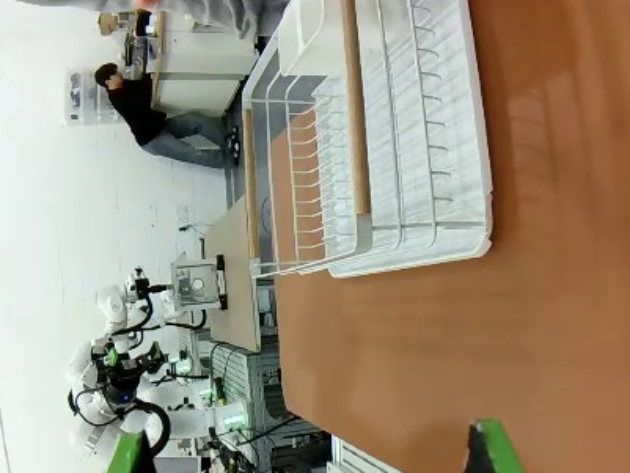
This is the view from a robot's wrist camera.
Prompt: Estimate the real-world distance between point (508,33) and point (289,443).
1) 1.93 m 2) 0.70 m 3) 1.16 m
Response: 1) 1.93 m

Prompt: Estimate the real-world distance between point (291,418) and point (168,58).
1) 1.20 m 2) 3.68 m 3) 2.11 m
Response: 2) 3.68 m

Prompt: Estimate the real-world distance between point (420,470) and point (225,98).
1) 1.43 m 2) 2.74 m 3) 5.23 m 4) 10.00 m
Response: 3) 5.23 m

